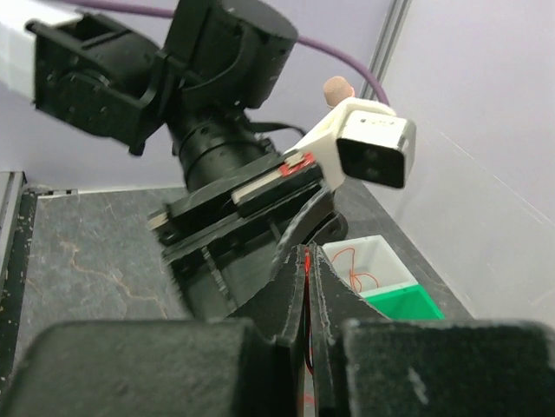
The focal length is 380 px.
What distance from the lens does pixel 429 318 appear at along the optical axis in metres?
0.566

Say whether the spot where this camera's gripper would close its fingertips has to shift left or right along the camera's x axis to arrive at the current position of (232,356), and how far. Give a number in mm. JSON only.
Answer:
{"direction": "left", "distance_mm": 16}

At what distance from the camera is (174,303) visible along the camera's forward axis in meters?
0.593

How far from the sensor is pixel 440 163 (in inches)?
28.51

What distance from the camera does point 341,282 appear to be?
101mm

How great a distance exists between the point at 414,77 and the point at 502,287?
45.8cm

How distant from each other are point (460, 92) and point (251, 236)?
62.2 cm

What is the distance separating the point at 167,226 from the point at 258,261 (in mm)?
52

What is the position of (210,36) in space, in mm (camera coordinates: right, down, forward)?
(-39, -102, 226)

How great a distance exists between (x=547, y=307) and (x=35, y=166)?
94.9cm

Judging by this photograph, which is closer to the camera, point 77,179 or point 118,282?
point 118,282

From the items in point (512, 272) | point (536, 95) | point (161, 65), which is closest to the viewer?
point (161, 65)

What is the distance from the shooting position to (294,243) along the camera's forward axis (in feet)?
0.681

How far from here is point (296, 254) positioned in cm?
13.2

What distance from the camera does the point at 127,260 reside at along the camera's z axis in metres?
0.645

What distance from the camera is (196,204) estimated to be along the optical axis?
208 mm

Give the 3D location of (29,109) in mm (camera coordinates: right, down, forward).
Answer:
(-437, -176, 702)

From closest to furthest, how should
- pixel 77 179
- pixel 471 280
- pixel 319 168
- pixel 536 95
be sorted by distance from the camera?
pixel 319 168
pixel 536 95
pixel 471 280
pixel 77 179

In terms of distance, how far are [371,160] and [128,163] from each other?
713 mm

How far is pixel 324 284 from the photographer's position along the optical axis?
9.9 centimetres

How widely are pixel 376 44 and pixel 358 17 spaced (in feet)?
0.268

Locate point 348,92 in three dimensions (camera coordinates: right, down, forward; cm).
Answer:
(11.4, -18.5, 59.0)

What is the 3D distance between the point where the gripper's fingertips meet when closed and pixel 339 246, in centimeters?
50.9

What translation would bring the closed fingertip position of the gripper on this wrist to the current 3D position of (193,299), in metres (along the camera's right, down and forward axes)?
(-0.057, 0.032, 0.059)

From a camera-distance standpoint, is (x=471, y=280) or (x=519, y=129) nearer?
(x=519, y=129)

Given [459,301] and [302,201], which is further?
[459,301]

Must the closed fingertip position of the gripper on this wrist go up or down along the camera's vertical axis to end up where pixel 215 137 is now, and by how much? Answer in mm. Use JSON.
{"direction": "up", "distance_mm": 63}
